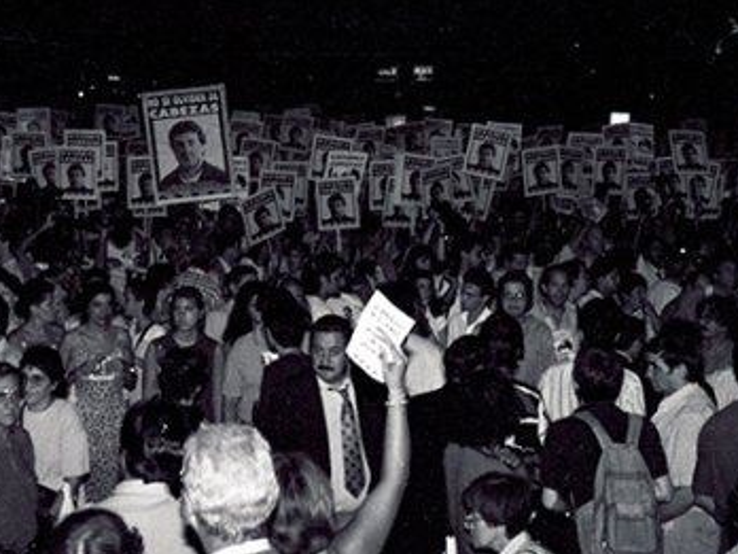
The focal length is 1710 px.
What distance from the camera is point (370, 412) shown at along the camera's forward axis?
27.1ft

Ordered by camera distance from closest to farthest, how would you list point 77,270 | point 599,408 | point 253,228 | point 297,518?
point 297,518 → point 599,408 → point 77,270 → point 253,228

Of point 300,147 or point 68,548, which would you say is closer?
point 68,548

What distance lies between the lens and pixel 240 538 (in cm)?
399

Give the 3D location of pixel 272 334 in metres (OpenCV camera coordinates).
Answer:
(-0.48, 0.29, 8.49)

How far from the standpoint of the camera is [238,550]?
398cm

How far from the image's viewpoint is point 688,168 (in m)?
22.1

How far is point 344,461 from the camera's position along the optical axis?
309 inches

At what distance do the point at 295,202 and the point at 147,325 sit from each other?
813 cm

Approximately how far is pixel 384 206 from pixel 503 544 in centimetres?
1297

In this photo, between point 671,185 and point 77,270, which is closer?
point 77,270

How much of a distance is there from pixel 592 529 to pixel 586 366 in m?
0.70

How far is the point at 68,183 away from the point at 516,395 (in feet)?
35.5

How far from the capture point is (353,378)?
27.3 ft

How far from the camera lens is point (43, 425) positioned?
827 cm

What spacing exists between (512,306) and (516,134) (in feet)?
25.9

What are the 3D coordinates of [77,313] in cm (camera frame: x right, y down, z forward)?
(-187, 23, 1089)

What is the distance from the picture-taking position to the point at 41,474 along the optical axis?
824cm

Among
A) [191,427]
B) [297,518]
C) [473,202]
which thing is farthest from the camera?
[473,202]

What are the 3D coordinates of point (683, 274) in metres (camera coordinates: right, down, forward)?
(2.69, -0.02, 14.80)

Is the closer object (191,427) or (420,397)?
(191,427)

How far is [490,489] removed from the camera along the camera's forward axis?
6461 millimetres

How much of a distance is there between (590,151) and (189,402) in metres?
15.9
